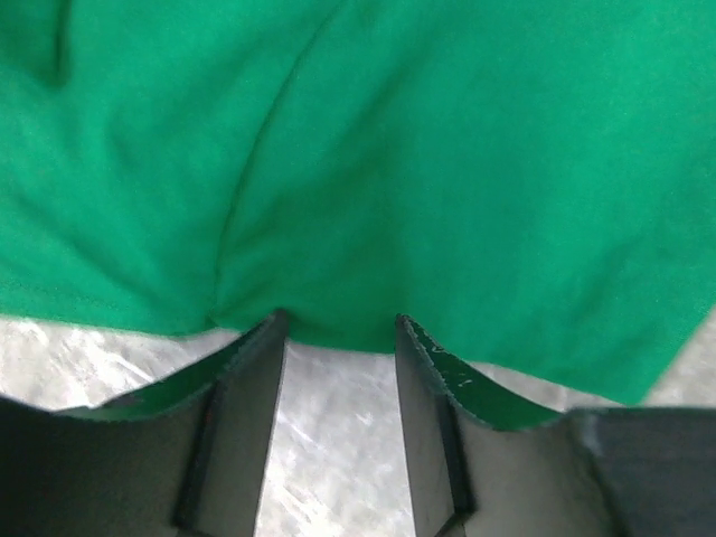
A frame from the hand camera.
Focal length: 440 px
(1) How long would a straight line from the spot at (591, 316) to the spot at (559, 100) be, in cm?
Solution: About 7.4cm.
(2) What is the distance between the camera and the spot at (591, 316), in cm?
Solution: About 15.3cm.
(3) Does the spot at (180, 452) fall at a range of less than 10cm from the camera? Reply YES or NO.
Solution: YES.
(4) i need the depth for the spot at (534, 257)
Answer in cm.
Solution: About 14.8cm.
